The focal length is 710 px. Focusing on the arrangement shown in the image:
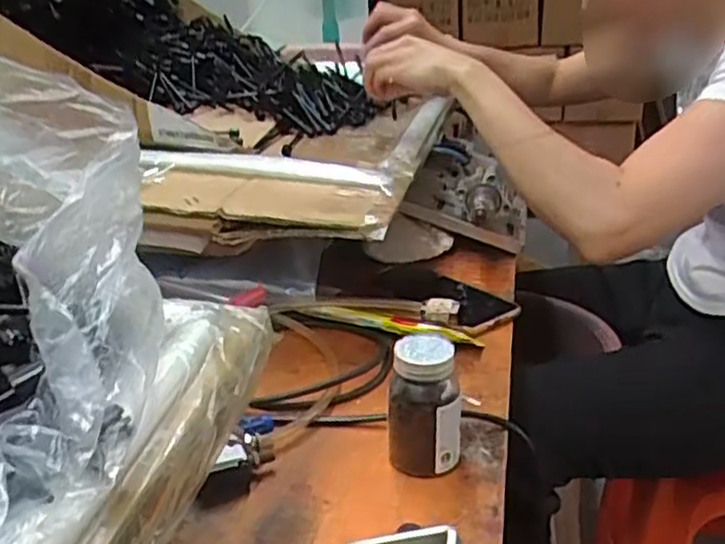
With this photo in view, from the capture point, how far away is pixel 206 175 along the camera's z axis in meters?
0.736

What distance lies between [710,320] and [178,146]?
2.193 ft

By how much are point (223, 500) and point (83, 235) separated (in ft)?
0.820

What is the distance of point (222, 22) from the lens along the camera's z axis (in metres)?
1.145

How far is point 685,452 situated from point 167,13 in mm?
939

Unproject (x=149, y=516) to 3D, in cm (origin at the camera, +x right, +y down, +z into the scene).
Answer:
(-7.9, 9.0, 25.8)

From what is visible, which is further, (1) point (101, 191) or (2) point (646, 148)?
(2) point (646, 148)

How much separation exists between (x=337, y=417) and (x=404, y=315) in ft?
0.468

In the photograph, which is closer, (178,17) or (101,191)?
(101,191)

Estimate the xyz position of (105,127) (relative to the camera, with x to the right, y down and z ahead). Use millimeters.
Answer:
(-115, -65, 312)

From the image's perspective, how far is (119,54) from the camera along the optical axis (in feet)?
3.097

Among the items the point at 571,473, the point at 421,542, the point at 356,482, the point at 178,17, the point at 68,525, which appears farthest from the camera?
the point at 178,17

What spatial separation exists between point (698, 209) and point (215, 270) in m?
0.472

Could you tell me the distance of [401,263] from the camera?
85.5 cm

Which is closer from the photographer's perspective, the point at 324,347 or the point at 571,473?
the point at 324,347

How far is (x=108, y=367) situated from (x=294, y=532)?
22.4 cm

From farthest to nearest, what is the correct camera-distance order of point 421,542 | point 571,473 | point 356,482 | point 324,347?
1. point 571,473
2. point 324,347
3. point 356,482
4. point 421,542

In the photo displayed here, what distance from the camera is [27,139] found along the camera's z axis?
0.334 m

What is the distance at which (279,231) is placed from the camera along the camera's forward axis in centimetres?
63.2

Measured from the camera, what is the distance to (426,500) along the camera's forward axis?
0.462 metres

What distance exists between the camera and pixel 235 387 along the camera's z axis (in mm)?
339

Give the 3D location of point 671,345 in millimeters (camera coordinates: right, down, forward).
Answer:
(369, 88, 860)

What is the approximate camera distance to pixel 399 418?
47.7 centimetres
